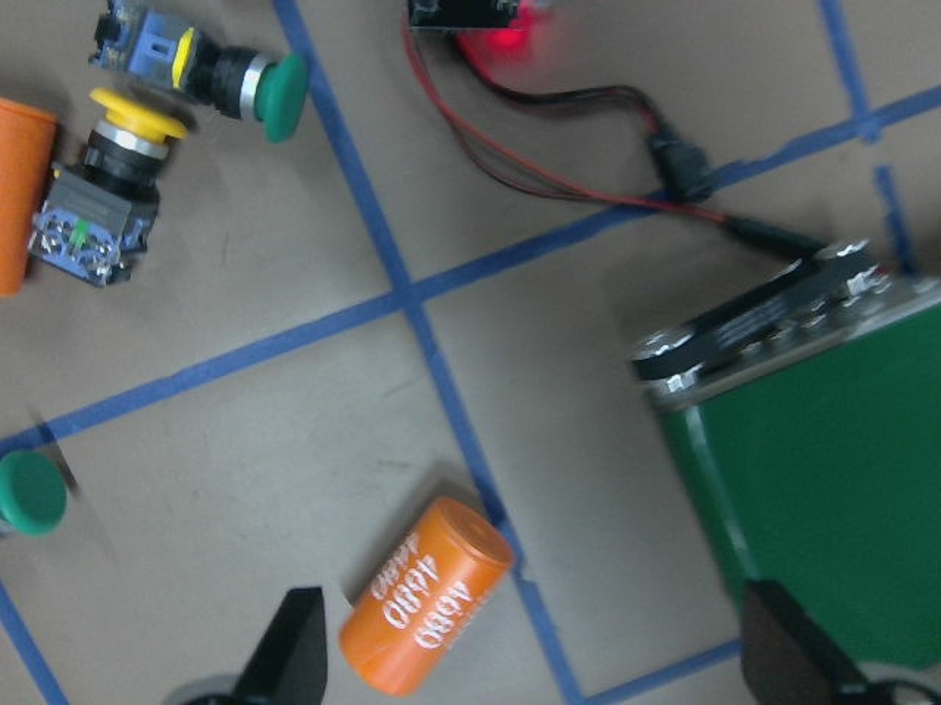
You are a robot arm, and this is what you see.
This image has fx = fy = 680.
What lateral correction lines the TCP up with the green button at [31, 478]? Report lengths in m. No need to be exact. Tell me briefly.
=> Looks like 0.22 m to the left.
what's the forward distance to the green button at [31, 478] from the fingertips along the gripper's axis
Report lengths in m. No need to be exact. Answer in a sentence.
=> It's 0.15 m.
